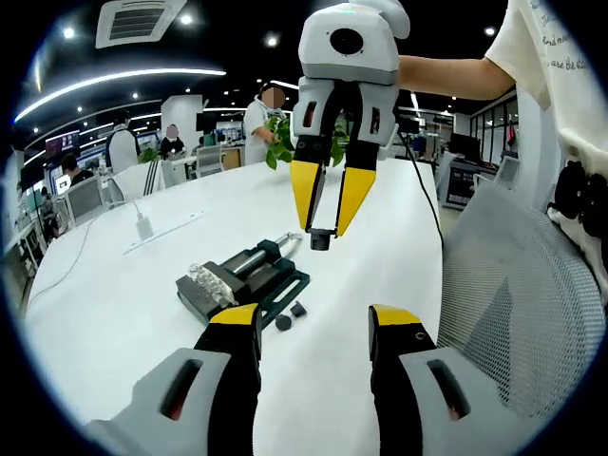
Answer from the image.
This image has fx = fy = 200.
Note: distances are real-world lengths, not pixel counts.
pixel (169, 151) distance from pixel (147, 172):
301.5 centimetres
pixel (169, 151) distance from lens:
302.2 centimetres
more distant of pixel (345, 186) / pixel (426, 117):
Pixel (426, 117)
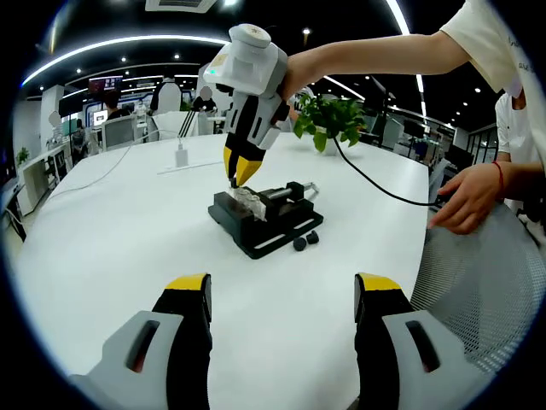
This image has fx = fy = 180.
pixel (181, 131) distance from pixel (294, 229):
110.1 centimetres
pixel (181, 131) distance from lens:
99.9 centimetres
more distant of pixel (294, 229) / pixel (349, 150):
Pixel (349, 150)
